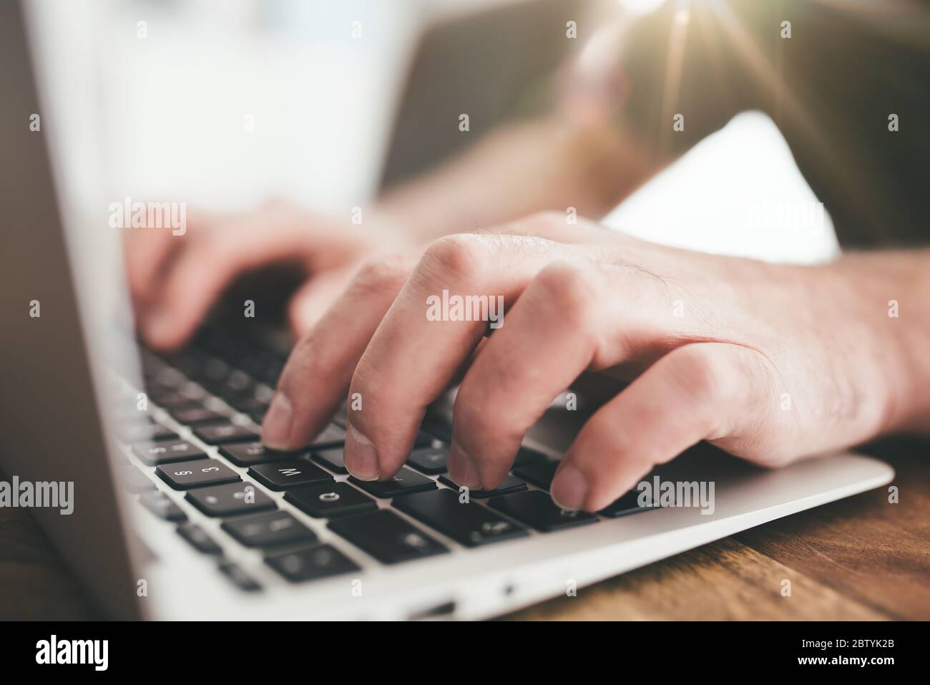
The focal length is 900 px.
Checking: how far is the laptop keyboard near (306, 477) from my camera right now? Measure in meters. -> It's roughly 0.201m from the lens.
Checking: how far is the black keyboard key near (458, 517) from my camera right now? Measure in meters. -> It's roughly 0.182m from the lens.
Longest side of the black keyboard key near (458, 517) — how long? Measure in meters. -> around 0.027m
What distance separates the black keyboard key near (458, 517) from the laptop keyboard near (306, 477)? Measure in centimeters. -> Roughly 3.9cm.
